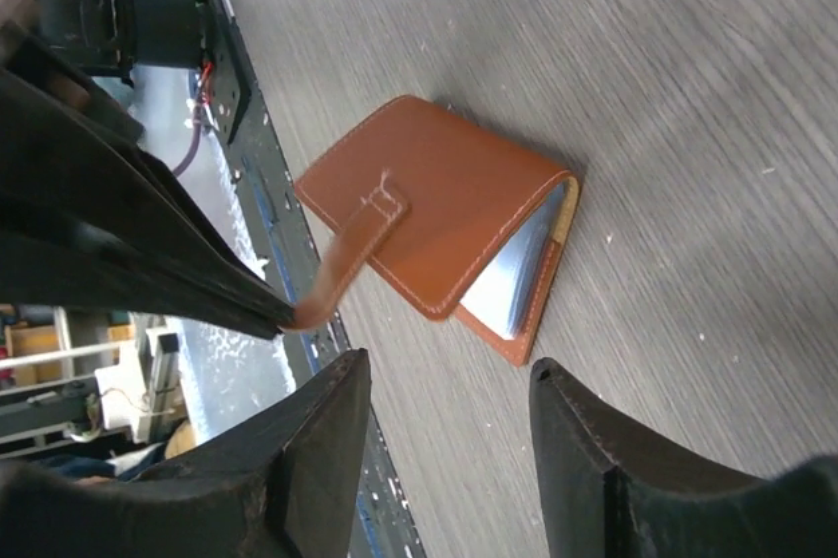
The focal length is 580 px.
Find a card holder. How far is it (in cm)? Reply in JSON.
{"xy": [425, 188], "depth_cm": 21.4}
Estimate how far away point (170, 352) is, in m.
0.824
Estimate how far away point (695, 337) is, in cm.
17.5
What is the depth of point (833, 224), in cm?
14.0
